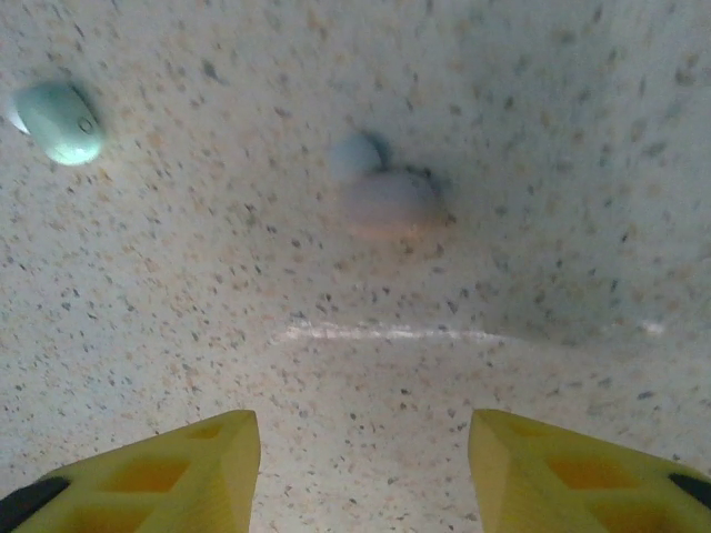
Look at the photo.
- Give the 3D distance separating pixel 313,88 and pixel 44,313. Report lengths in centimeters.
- 14.3 cm
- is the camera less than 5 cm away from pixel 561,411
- no
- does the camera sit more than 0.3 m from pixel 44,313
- no
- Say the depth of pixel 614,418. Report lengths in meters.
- 0.108 m
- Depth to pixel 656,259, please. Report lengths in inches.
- 3.5 in
